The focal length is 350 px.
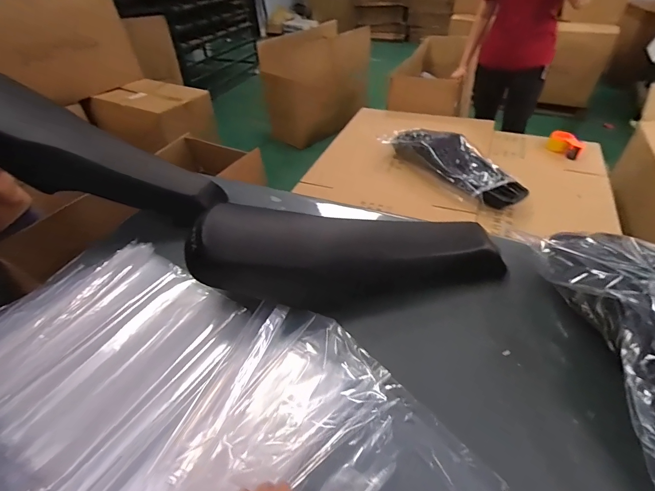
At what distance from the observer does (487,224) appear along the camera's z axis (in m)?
1.187

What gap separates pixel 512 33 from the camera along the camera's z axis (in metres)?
1.565

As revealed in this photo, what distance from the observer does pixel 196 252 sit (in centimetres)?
58.7

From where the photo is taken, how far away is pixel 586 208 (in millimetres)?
1171

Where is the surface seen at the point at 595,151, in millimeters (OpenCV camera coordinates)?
(1065, -374, 1396)

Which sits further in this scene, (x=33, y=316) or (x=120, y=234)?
(x=120, y=234)

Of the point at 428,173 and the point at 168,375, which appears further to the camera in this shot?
the point at 428,173

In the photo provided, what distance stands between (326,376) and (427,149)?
99.8cm

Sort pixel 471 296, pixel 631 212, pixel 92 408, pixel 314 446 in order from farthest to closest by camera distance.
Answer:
1. pixel 631 212
2. pixel 471 296
3. pixel 92 408
4. pixel 314 446

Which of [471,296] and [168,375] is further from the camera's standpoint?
[471,296]

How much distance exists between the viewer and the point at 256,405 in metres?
0.517

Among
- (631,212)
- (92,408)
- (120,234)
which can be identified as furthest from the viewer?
(631,212)

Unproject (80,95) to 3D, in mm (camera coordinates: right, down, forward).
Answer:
(-1452, -879, 2067)

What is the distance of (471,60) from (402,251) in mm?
1463

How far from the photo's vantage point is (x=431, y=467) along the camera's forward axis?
1.515 feet

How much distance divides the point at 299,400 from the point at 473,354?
30.9cm

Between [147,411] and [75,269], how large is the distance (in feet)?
1.360

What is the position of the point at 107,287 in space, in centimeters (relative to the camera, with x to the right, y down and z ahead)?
(-45.2, 8.7, 72.1)

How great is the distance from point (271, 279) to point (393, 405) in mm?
306

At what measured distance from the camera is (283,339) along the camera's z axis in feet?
2.038

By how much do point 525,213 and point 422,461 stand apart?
1013 mm

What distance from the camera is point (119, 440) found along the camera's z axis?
509 millimetres

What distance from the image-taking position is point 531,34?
1.521 metres
